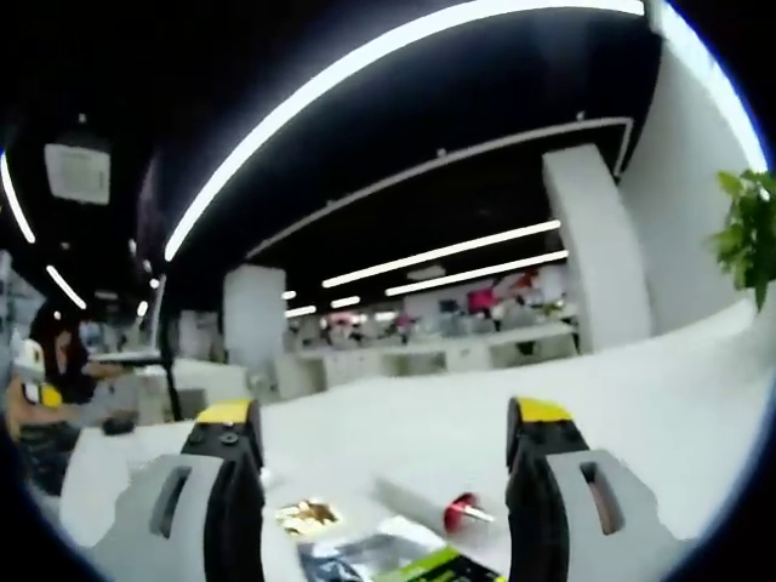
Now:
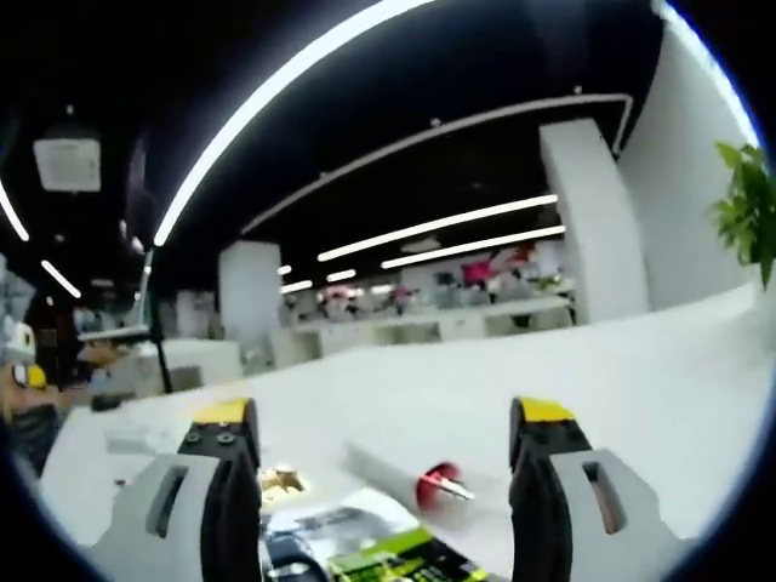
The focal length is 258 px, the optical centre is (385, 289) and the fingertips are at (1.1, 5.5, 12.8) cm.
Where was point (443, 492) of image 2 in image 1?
[467, 517]
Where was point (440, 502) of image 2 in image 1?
[464, 525]
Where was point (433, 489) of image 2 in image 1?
[459, 515]
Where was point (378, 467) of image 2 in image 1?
[407, 497]
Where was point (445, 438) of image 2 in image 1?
[459, 468]
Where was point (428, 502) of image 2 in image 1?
[454, 526]
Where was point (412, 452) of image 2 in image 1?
[433, 482]
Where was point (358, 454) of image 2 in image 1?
[386, 485]
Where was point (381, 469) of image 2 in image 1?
[410, 500]
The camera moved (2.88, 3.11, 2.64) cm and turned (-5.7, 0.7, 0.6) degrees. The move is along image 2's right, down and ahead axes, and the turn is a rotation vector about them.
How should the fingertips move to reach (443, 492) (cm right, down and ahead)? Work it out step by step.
Same point in image 1: (467, 517)
Lens distortion: too large to triangulate
Estimated depth ≈ 14.0 cm
Right of the camera ≈ 4.1 cm
Down from the camera ≈ 14.7 cm
From the fingertips = (right, down, depth) - fingertips = (4.1, 14.7, 14.0) - (1.1, 5.5, 12.8) = (3.0, 9.2, 1.2) cm
Between the fingers? no
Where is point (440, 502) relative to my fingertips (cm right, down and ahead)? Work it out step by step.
Same point in image 1: (464, 525)
Lens distortion: too large to triangulate
Estimated depth ≈ 13.7 cm
Right of the camera ≈ 4.0 cm
Down from the camera ≈ 15.6 cm
From the fingertips = (right, down, depth) - fingertips = (4.0, 15.6, 13.7) - (1.1, 5.5, 12.8) = (2.9, 10.1, 0.9) cm
Between the fingers? no
